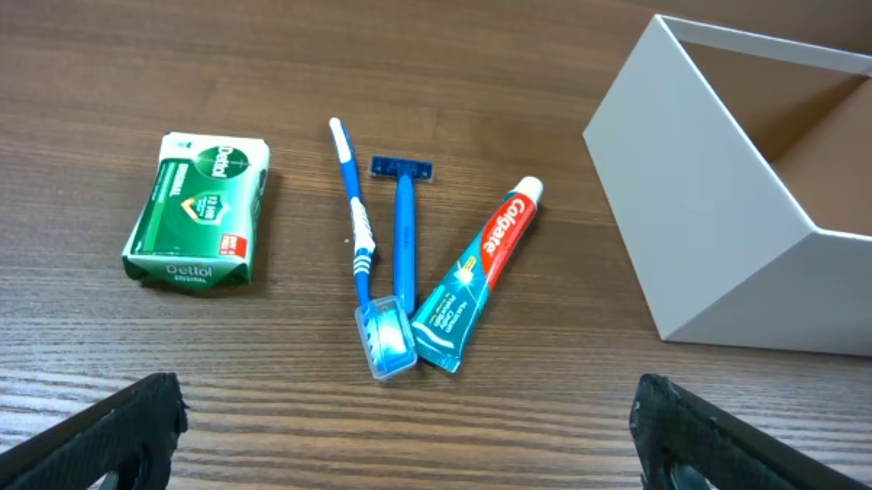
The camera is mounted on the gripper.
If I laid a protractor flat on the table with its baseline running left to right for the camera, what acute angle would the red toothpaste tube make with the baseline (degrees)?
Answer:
64°
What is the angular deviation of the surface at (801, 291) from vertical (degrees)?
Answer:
2°
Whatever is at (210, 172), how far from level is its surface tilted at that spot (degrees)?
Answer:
1°
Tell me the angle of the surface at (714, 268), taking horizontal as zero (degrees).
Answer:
86°
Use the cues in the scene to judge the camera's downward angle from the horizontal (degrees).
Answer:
50°
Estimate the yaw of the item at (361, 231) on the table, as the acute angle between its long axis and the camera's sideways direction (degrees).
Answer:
75°
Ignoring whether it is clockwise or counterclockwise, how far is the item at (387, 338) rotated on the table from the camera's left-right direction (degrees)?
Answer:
72°
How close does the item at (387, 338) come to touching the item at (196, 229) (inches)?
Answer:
1.7in
